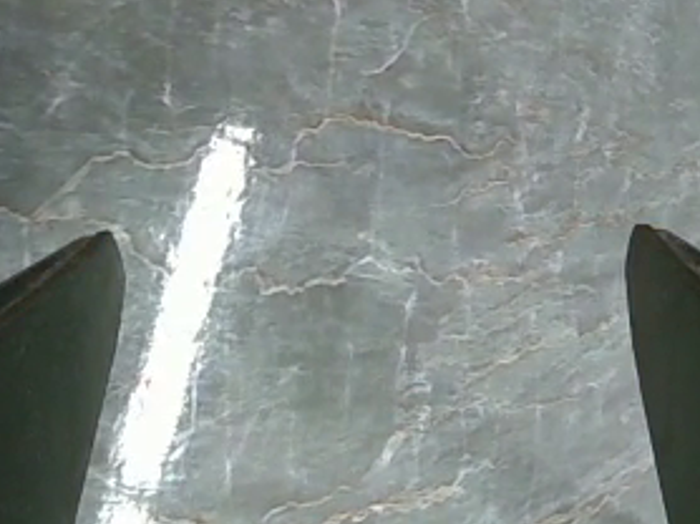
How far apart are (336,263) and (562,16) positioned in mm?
94

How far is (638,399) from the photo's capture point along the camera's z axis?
32.8 centimetres

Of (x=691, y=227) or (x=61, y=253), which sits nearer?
(x=61, y=253)

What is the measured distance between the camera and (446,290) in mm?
246

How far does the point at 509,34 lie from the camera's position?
9.45 inches

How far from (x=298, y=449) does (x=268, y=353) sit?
26 mm

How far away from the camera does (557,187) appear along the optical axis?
0.885 feet

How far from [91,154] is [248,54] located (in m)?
0.037

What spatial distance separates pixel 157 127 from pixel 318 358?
6.9cm

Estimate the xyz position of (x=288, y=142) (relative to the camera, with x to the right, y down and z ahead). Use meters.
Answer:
(-0.013, -0.025, 0.201)

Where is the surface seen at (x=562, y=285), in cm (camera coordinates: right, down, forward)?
(6.1, 0.6, 28.2)

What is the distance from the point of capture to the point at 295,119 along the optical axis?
20.0 cm

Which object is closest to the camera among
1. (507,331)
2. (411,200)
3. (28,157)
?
(28,157)

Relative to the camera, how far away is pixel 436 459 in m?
0.260

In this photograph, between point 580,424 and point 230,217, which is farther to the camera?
point 580,424

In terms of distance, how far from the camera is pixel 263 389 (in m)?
0.212

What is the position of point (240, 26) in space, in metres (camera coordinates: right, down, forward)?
(-0.021, -0.045, 0.186)

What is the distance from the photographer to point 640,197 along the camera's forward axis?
0.302m

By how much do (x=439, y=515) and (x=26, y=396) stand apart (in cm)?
17.0

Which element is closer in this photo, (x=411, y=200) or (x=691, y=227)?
(x=411, y=200)

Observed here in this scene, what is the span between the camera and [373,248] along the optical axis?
0.225 m

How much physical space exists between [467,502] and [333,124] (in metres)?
0.119

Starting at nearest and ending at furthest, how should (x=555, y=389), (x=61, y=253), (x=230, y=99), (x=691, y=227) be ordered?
1. (x=61, y=253)
2. (x=230, y=99)
3. (x=555, y=389)
4. (x=691, y=227)
